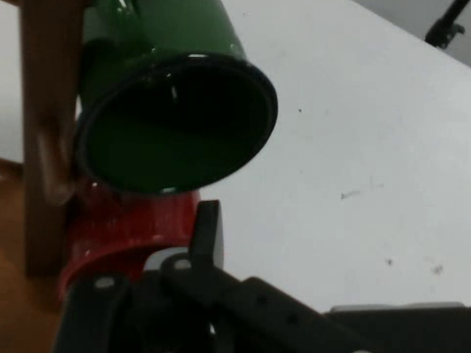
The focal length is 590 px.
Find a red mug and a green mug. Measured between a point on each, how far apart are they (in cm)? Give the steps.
Red mug: at (114, 231), depth ~ 35.2 cm
Green mug: at (179, 110), depth ~ 32.5 cm
Offset in the image plane ~ 8.2 cm
Depth offset = 35.2 - 32.5 = 2.7 cm
Distance = sqrt(offset in the image plane**2 + depth offset**2) = sqrt(8.2**2 + 2.7**2) = 8.6 cm
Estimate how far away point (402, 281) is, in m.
0.536
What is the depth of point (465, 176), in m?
0.631
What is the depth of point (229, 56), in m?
0.248
